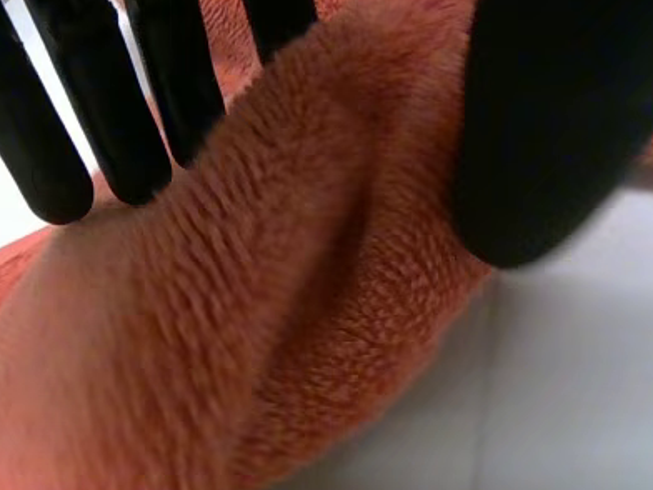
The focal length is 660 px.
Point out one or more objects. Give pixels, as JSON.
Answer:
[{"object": "towel", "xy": [219, 385]}]

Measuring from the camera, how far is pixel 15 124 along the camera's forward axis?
112 millimetres

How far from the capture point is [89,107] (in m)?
0.119

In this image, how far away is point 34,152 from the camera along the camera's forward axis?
115 mm

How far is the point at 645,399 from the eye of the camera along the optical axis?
148 millimetres

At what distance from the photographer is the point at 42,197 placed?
0.118 meters

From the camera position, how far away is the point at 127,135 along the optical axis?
122 millimetres

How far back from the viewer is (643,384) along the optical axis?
150mm

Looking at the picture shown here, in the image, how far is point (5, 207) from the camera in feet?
0.924
